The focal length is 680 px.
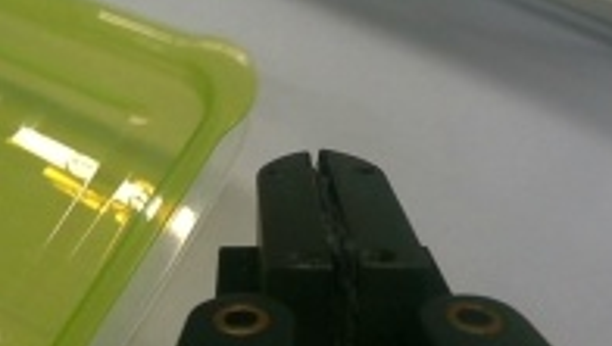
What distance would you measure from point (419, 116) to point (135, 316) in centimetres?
11.0

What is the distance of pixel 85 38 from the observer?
24.3cm

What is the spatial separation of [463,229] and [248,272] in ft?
0.422

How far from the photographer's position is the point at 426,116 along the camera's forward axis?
0.743ft

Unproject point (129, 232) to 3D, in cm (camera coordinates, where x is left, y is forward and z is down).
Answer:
(5.5, 20.8, 1.8)

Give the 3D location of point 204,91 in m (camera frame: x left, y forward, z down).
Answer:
(0.035, 0.231, -0.028)

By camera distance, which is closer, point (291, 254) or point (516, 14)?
point (291, 254)

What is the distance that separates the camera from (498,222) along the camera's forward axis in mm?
207

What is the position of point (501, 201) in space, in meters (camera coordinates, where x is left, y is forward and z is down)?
(-0.059, 0.210, 0.009)

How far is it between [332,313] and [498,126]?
0.518 ft

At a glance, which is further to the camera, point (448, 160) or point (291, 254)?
point (448, 160)

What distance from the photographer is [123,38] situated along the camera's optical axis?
0.240 metres

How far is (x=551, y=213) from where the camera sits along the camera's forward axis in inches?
8.18

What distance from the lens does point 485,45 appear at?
24.0 cm

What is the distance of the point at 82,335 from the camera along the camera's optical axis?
0.189 m

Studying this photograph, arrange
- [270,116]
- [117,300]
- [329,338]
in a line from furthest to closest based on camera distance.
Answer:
[270,116]
[117,300]
[329,338]

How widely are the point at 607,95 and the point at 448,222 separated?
7.1cm

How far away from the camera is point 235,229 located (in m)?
0.210

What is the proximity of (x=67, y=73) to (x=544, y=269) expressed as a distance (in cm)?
17.2

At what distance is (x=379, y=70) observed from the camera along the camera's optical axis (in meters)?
0.237

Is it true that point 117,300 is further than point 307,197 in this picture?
Yes

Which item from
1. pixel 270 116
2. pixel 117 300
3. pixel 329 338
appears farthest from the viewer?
pixel 270 116

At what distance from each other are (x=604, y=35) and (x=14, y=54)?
0.209 m
